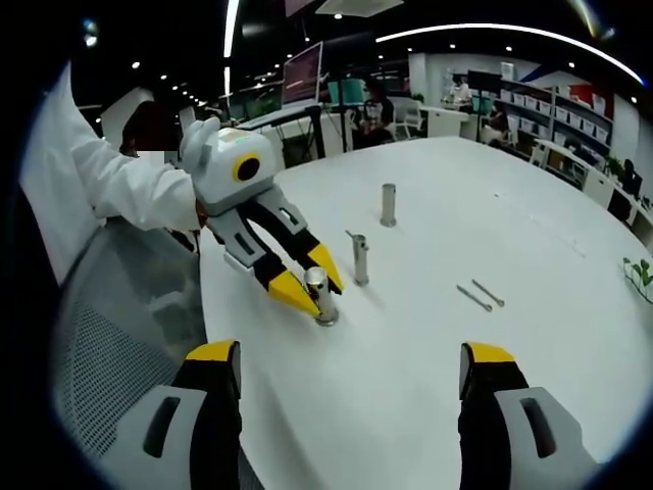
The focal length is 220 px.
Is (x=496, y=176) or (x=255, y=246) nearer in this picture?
(x=255, y=246)

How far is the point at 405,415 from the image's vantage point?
0.429 feet

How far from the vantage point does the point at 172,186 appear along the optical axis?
0.586ft

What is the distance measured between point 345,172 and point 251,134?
0.405 m

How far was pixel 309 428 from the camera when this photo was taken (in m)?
0.130

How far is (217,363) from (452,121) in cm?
385.7

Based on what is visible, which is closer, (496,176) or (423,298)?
(423,298)

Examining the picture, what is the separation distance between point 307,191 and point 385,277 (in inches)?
11.53

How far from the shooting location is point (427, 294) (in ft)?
0.734

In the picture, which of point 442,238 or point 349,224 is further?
point 349,224

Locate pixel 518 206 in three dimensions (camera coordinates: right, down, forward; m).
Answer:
(0.393, -0.094, 0.348)

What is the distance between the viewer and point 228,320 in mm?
221

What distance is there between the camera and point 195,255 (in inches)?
12.63

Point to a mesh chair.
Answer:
[113, 338]

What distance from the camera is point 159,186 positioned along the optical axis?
0.175 m

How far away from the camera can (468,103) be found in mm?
2926

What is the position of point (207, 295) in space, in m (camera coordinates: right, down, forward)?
(-0.181, 0.063, 0.253)

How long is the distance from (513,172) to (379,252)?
0.631 m
